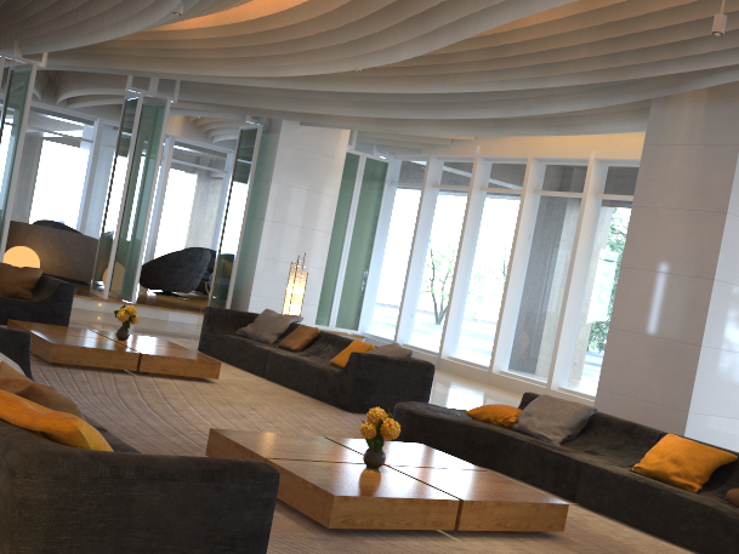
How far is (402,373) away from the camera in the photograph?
34.2 feet

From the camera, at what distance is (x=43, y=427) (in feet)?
12.8

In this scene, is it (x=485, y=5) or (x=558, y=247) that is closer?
(x=485, y=5)

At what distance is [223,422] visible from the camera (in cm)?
842

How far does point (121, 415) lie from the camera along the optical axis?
315 inches

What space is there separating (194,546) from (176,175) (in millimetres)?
21794

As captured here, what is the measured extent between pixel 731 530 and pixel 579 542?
93cm

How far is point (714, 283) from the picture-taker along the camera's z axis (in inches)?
378

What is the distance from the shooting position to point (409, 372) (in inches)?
412

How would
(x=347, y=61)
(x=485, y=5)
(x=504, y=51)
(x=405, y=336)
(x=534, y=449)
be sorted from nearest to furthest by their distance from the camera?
(x=534, y=449) < (x=485, y=5) < (x=504, y=51) < (x=347, y=61) < (x=405, y=336)

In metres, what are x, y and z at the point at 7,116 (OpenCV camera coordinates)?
(-5.32, -2.36, 16.77)

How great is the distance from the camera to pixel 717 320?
9.69 meters

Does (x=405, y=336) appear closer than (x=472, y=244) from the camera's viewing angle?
No

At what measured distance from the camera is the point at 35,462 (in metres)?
3.59

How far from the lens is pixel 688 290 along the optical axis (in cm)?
985

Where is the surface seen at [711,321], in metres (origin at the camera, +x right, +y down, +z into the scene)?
(3.15, 0.41, 9.65)

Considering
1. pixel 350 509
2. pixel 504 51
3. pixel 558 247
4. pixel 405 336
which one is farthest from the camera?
pixel 405 336

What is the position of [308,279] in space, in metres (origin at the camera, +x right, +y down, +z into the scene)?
(-1.00, 0.05, 18.35)

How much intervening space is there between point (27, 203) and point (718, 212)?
56.7 ft

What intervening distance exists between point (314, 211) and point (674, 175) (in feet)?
29.2

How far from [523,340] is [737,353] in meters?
6.16

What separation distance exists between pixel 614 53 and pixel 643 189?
157cm

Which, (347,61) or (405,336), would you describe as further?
(405,336)
